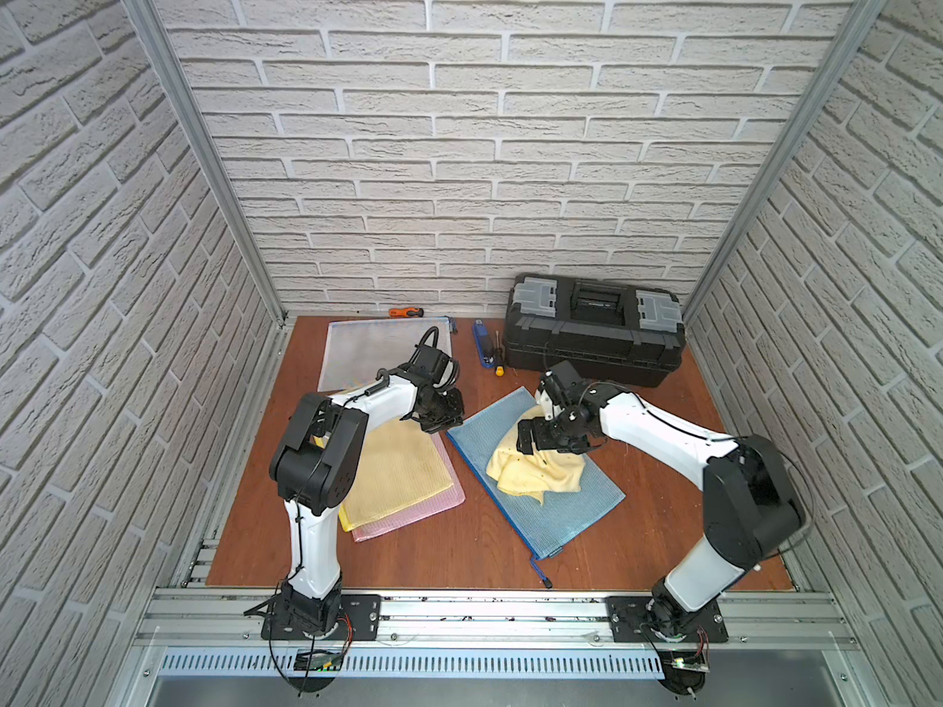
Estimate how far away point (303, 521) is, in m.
0.561
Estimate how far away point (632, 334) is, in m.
0.957
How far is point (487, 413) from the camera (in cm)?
102.1
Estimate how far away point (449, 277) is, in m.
1.175
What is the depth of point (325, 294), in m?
1.224
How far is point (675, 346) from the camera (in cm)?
95.1
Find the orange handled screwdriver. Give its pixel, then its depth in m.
(407, 311), 1.231 m
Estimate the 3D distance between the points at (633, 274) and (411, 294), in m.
0.617
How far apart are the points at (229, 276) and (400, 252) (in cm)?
41.0
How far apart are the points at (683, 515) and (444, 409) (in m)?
0.541
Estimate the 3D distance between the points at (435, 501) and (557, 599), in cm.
29.8
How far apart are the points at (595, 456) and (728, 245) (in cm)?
61.7
